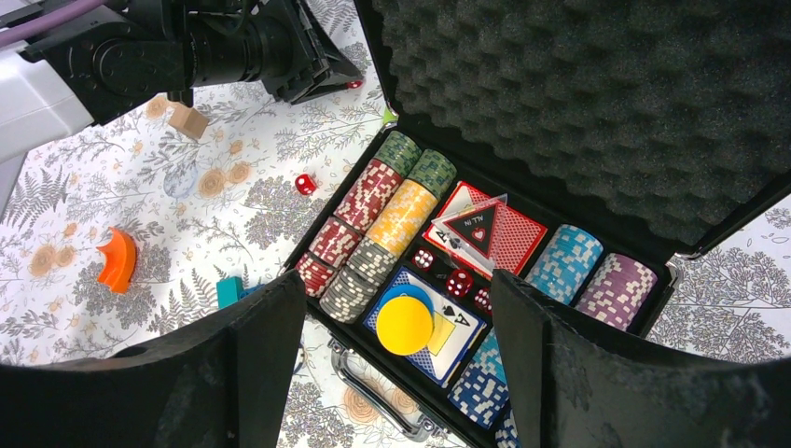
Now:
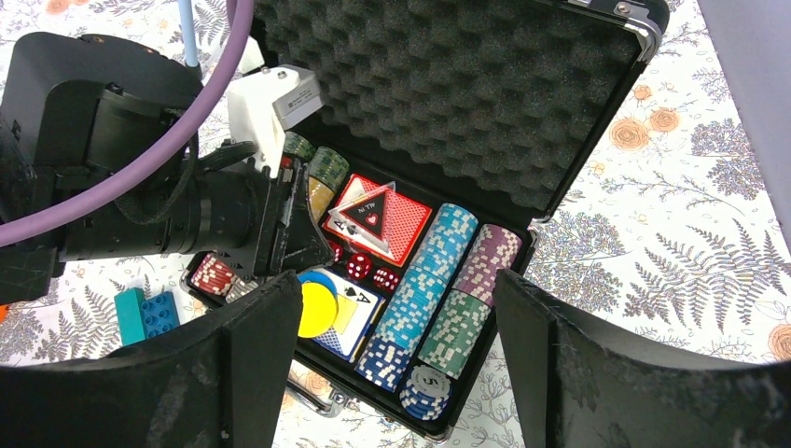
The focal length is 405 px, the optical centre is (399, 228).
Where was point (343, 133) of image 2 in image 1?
[453, 137]
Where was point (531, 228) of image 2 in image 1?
[670, 263]
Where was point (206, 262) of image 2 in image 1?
[303, 262]
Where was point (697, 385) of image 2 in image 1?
on the gripper
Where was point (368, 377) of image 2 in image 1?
[463, 410]
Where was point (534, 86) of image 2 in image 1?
[720, 101]
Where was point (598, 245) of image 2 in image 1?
[756, 292]
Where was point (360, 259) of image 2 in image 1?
[462, 275]
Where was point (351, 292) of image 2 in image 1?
[449, 311]
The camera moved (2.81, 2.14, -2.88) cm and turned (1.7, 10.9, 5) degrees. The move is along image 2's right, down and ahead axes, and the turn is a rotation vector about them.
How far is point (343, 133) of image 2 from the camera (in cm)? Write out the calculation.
Match in image 1: (453, 137)
Lens distortion: small
Corrected for the turn = (453, 137) rotated by (-1.7, -10.9, -5) degrees = (368, 149)
Parallax in x = 368 − 343 = 25 px
Pixels from centre = 368 − 399 = -31 px
Depth = (focal length × move right − pixels from centre × move ahead) / parallax = (405 × 2.81 − (-31) × (-2.88)) / 25 = (1138.05 − 89.28) / 25 = 1048.77 / 25 = 42.0 cm
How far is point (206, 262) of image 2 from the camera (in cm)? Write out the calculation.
Match in image 1: (303, 262)
Lens distortion: small
Corrected for the turn = (303, 262) rotated by (-1.7, -10.9, -5) degrees = (221, 289)
Parallax in y = 289 − 262 = 27 px
Pixels from centre = 289 − 228 = 61 px
Depth = (focal length × move down − pixels from centre × move ahead) / parallax = (405 × 2.14 − 61 × (-2.88)) / 27 = (866.7 − (-175.68)) / 27 = 1042.38 / 27 = 38.6 cm
